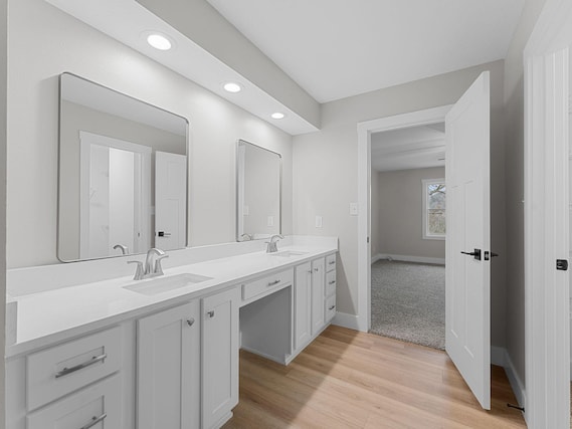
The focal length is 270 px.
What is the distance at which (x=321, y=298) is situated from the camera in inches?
99.0

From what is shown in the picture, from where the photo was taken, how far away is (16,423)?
0.74 m

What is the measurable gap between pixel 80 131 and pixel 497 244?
2865mm

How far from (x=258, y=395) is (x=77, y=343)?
1244 mm

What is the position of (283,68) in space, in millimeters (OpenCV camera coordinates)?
(-19, -1243, 2331)

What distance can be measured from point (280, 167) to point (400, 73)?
1401mm

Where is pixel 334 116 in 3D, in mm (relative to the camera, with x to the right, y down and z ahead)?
(516, -1056, 2938)

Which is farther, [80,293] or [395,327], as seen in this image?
[395,327]

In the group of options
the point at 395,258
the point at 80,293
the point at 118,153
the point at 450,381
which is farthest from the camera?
the point at 395,258

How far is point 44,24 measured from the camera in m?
1.22

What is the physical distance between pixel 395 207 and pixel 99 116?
6.93 meters

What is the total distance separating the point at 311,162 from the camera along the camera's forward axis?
3.08 metres

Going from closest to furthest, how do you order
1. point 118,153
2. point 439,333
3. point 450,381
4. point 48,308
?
point 48,308 → point 118,153 → point 450,381 → point 439,333

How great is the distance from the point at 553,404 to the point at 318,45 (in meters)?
2.51

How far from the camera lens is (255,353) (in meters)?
2.26

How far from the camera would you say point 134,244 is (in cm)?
159

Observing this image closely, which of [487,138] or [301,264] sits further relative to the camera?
[301,264]

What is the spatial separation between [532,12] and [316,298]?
2.33 meters

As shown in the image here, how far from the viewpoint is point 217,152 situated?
85.3 inches

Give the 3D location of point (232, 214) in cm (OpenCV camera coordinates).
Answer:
(-45, 0, 231)

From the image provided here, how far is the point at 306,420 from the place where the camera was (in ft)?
5.02

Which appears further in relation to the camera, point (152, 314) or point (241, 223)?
point (241, 223)

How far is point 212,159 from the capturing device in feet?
6.94
